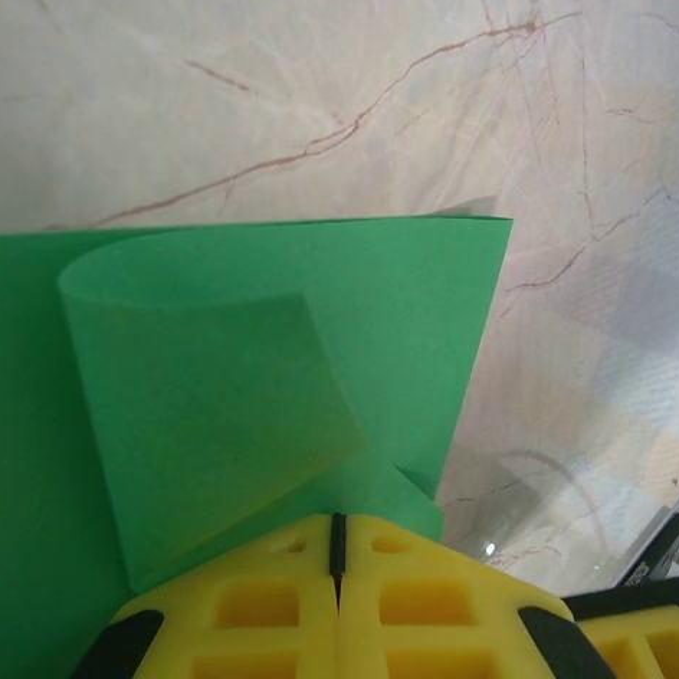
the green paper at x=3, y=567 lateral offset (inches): left: 1.3
